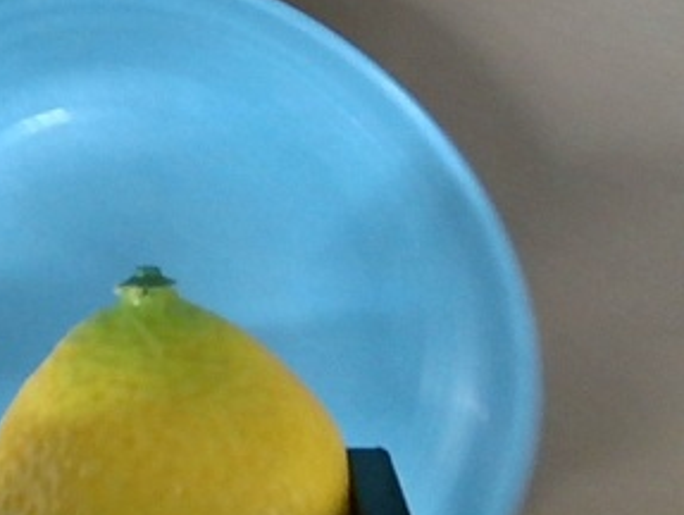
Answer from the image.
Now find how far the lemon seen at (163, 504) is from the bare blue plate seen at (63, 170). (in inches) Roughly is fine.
5 in

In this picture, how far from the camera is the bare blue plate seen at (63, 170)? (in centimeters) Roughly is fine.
23 cm

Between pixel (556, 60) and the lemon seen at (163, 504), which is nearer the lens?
the lemon seen at (163, 504)

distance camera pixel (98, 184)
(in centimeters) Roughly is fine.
23 cm

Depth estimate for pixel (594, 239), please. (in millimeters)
227 mm

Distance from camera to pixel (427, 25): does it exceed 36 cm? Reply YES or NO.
NO

